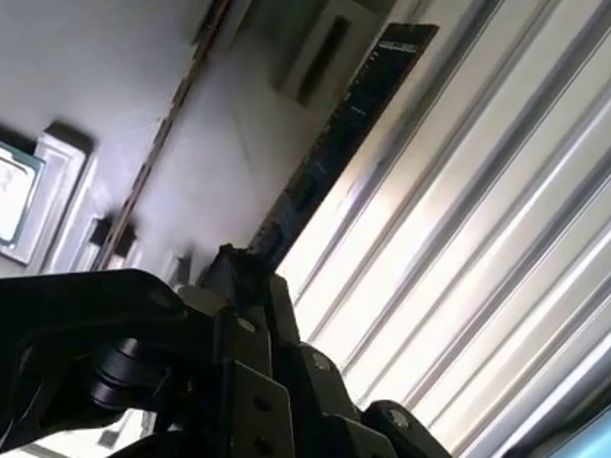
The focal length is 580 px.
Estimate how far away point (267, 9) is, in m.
0.20
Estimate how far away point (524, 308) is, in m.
0.26
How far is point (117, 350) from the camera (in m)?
0.10
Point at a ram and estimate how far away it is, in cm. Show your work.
Pixel: (346, 129)
Edges: (260, 256), (415, 23)
Size in pixels = sqrt((415 - 260)^2 + (256 - 23)^2) = 280 px
True size ≈ 6.9 cm
Depth = focal length * true size / size in pixels = 580 * 6.9 / 280 = 14.3 cm
